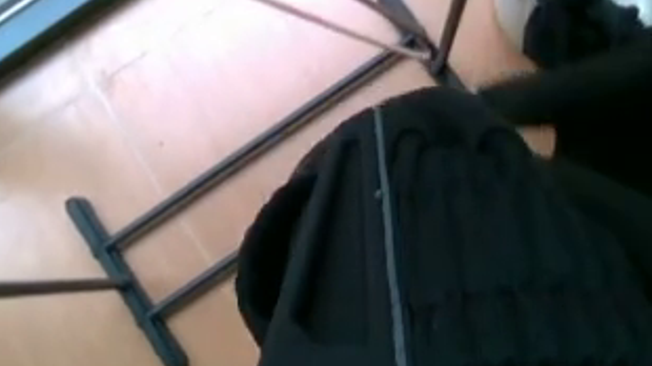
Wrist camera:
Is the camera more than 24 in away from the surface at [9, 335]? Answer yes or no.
Yes

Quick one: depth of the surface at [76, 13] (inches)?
53.8 in

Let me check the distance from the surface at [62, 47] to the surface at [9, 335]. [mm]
579 mm

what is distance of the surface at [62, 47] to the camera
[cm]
141.1 cm

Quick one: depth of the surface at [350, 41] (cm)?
137.3 cm

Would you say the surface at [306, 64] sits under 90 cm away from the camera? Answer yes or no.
No

